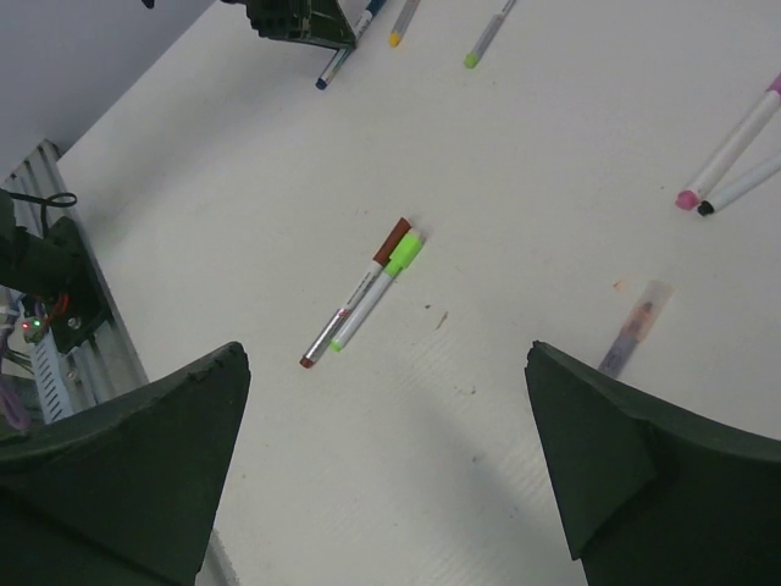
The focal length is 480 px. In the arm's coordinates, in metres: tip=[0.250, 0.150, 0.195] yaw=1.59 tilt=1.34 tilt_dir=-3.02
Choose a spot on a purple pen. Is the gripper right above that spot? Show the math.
Purple pen: at (635, 327)
Where the gripper would land: (503, 434)
Error right in the image ≈ 0.087 m
Error up in the image ≈ 0.058 m
Image right, in the arm's axes = (cos(yaw), sin(yaw)) = (cos(1.59), sin(1.59)) = (-0.019, 1.000)
Image up, in the arm's axes = (-sin(yaw), cos(yaw)) = (-1.000, -0.019)
Move = error right * image right + error up * image up = 0.087 * (-0.019, 1.000) + 0.058 * (-1.000, -0.019) = (-0.060, 0.086) m
Target = tip + move = (0.250, 0.150) + (-0.060, 0.086) = (0.190, 0.236) m
Length of the move = sqrt((-0.060)^2 + 0.086^2) = 0.105 m
Lined up (within 0.02 m)? 0.105 >= 0.02, so no
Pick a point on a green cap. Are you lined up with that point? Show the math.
Green cap: at (408, 253)
Where the gripper would land: (503, 434)
Error right in the image ≈ -0.057 m
Error up in the image ≈ 0.137 m
Image right, in the arm's axes = (cos(yaw), sin(yaw)) = (cos(1.59), sin(1.59)) = (-0.019, 1.000)
Image up, in the arm's axes = (-sin(yaw), cos(yaw)) = (-1.000, -0.019)
Move = error right * image right + error up * image up = -0.057 * (-0.019, 1.000) + 0.137 * (-1.000, -0.019) = (-0.136, -0.060) m
Target = tip + move = (0.250, 0.150) + (-0.136, -0.060) = (0.114, 0.090) m
Length of the move = sqrt((-0.136)^2 + (-0.060)^2) = 0.149 m
Lined up (within 0.02 m)? 0.149 >= 0.02, so no
